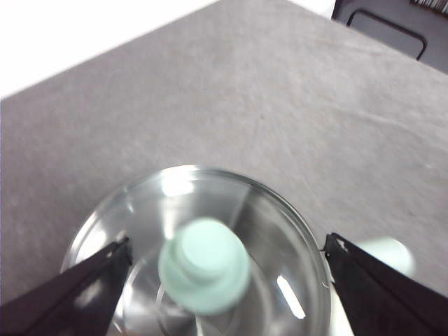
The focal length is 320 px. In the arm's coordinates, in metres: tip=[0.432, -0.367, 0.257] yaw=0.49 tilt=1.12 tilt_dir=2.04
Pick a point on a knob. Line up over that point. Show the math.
Knob: at (204, 263)
Going straight down, the gripper lands at: (225, 301)
Gap right in the image ~ -0.011 m
Gap up in the image ~ 0.008 m
Image right, in the arm's axes = (cos(yaw), sin(yaw)) = (cos(0.49), sin(0.49)) = (0.882, 0.471)
Image up, in the arm's axes = (-sin(yaw), cos(yaw)) = (-0.471, 0.882)
Move = gap right * image right + gap up * image up = -0.011 * (0.882, 0.471) + 0.008 * (-0.471, 0.882) = (-0.013, 0.002) m
Target = tip + move = (0.432, -0.367) + (-0.013, 0.002) = (0.419, -0.365) m
Length of the move = sqrt((-0.013)**2 + 0.002**2) = 0.013 m
Lined up before moving (within 0.02 m)? 0.013 < 0.02, so yes
